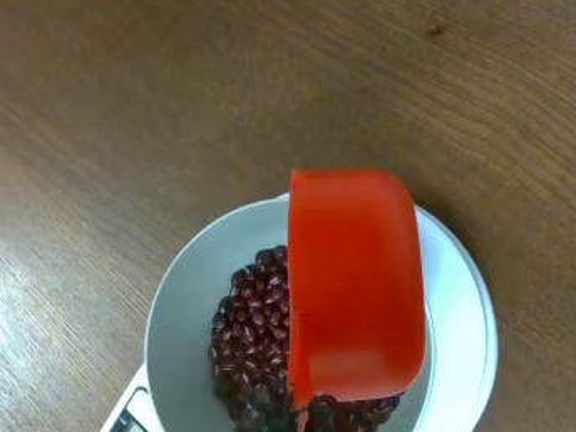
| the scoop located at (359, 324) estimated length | 2 inches |
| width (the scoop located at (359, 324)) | 1 inch |
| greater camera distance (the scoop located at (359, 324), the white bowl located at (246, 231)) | the white bowl |
